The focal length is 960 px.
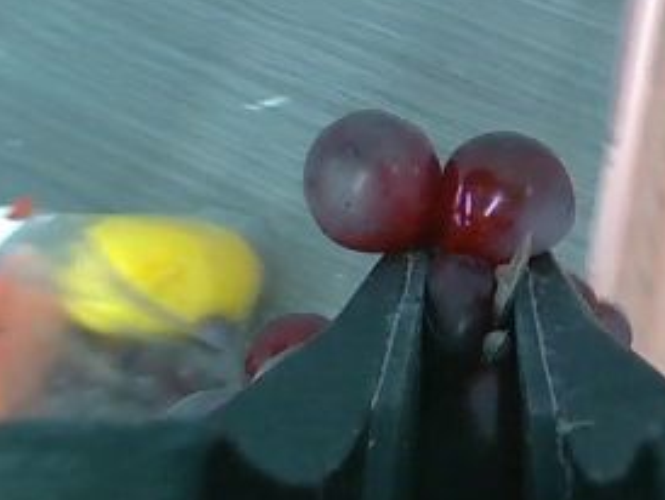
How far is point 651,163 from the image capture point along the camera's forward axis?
0.38 metres

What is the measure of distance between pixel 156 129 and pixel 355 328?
1.609 ft

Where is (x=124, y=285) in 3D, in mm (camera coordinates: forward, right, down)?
(445, -90, 14)

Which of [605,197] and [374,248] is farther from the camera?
[605,197]

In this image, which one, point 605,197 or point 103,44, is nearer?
point 605,197

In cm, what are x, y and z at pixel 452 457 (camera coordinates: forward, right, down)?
(10.9, 1.4, 2.3)

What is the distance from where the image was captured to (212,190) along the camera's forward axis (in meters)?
0.56

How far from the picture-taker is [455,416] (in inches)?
4.36

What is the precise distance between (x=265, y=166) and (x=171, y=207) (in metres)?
0.06

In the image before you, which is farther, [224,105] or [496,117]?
[224,105]

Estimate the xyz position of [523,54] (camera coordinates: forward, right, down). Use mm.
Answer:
(521, 107, -110)

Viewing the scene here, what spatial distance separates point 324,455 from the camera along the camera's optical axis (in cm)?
7.2

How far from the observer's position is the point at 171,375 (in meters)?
0.46

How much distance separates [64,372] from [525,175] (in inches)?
12.73

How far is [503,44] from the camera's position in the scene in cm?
52.5

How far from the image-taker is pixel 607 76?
1.648 ft

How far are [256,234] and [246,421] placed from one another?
465 millimetres

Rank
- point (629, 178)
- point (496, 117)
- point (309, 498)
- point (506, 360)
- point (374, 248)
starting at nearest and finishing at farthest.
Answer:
point (309, 498) < point (506, 360) < point (374, 248) < point (629, 178) < point (496, 117)

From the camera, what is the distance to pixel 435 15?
542mm

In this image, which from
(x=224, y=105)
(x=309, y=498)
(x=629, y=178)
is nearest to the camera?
(x=309, y=498)

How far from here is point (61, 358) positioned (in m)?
0.42

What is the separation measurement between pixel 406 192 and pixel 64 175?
49.2 centimetres
